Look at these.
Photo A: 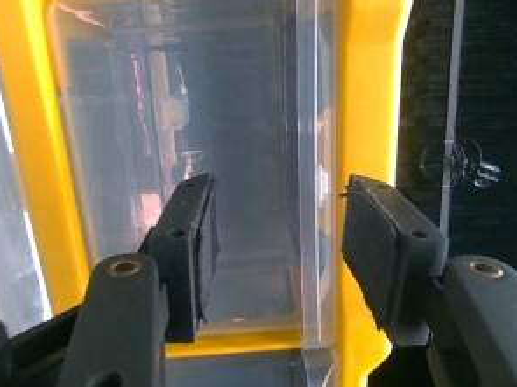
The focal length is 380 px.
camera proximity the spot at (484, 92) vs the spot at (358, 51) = The spot at (358, 51).
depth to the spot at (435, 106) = 2.03 m.
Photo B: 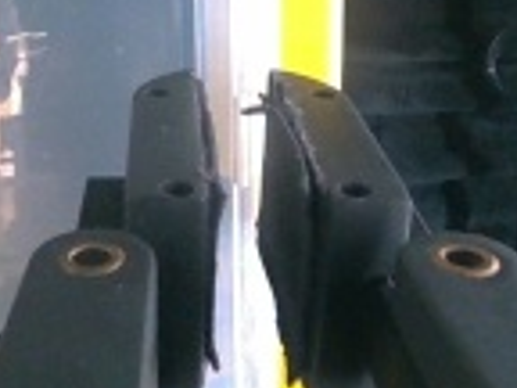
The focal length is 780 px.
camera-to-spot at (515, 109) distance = 2.24 m.
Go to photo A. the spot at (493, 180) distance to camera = 2.01 m.
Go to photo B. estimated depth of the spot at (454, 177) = 2.29 m.
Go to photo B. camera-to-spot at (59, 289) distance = 0.07 m.
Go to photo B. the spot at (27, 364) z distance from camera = 0.06 m.
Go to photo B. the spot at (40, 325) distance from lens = 0.07 m.
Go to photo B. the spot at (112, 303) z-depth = 0.07 m.
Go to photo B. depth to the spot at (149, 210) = 0.08 m.
